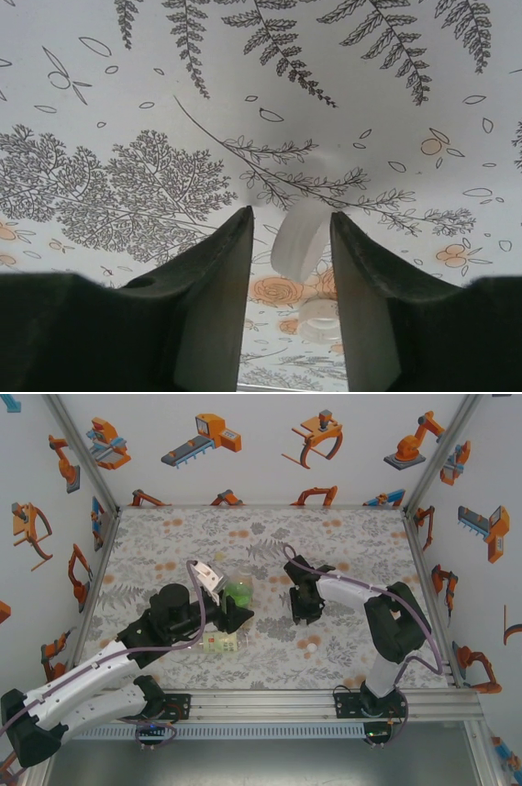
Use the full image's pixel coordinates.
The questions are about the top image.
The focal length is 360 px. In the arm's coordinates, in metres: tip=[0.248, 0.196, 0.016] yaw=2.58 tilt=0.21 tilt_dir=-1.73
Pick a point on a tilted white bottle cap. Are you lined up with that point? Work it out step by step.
Tilted white bottle cap: at (303, 236)
Where the gripper would land: (291, 216)
Offset right in the picture ≈ 0.006 m
Offset up in the picture ≈ -0.004 m
Picture right, in the arm's axes = (cos(yaw), sin(yaw)) = (cos(2.58), sin(2.58)) = (-0.846, 0.533)
Picture up, in the arm's axes = (-sin(yaw), cos(yaw)) = (-0.533, -0.846)
Move = offset right * picture right + offset up * picture up = 0.006 * (-0.846, 0.533) + (-0.004) * (-0.533, -0.846) = (-0.003, 0.007) m
Goal = tip + move = (0.248, 0.196) + (-0.003, 0.007) = (0.245, 0.203) m
Distance to move = sqrt((-0.003)^2 + 0.007^2) = 0.008 m
Lined up (within 0.02 m)? 0.008 < 0.02, so yes
